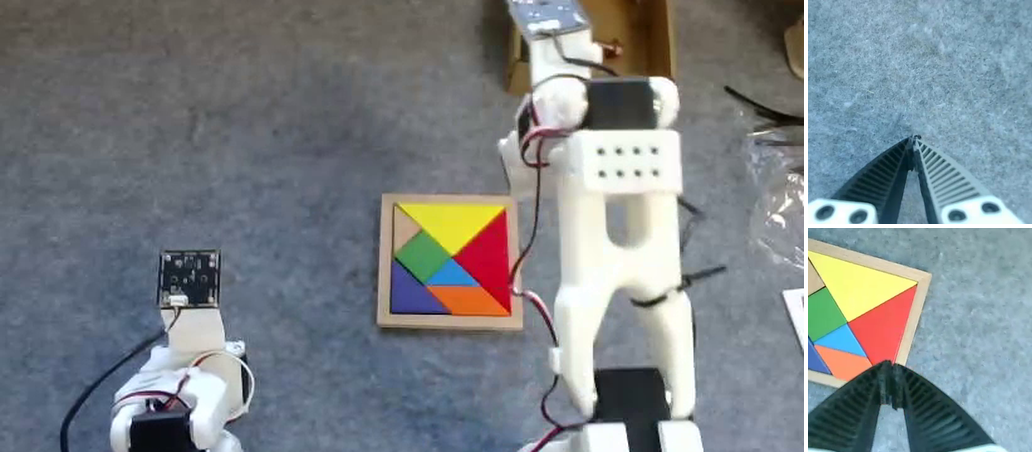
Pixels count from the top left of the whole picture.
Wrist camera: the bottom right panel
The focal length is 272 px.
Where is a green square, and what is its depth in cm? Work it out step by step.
Pixel: (818, 313)
Edges: (808, 296), (829, 332)
Size in the image = sqrt((829 - 808)**2 + (332 - 296)**2) = 42 px
Real size ~ 3.5 cm
Depth = focal length * real size / size in the image = 272 * 3.5 / 42 = 22.7 cm
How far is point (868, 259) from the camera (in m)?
0.23
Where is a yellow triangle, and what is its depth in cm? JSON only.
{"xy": [858, 284], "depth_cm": 22.8}
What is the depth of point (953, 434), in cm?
8.4
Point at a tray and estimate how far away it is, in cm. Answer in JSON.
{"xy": [916, 308], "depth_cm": 23.4}
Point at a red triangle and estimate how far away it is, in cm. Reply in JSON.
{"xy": [883, 327], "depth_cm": 23.5}
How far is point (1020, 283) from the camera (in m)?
0.24
